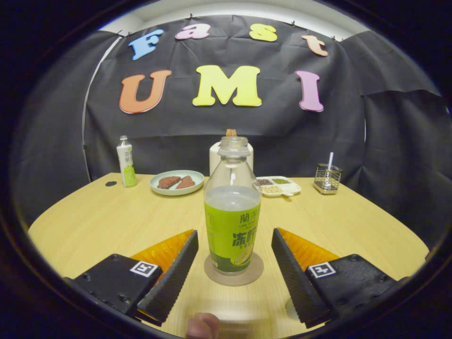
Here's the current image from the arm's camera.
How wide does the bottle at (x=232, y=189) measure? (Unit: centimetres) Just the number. 5.3
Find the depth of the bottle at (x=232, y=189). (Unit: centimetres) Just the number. 13.8
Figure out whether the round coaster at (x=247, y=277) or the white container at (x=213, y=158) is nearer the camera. round coaster
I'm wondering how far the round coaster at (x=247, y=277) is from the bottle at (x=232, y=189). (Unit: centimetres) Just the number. 15.9
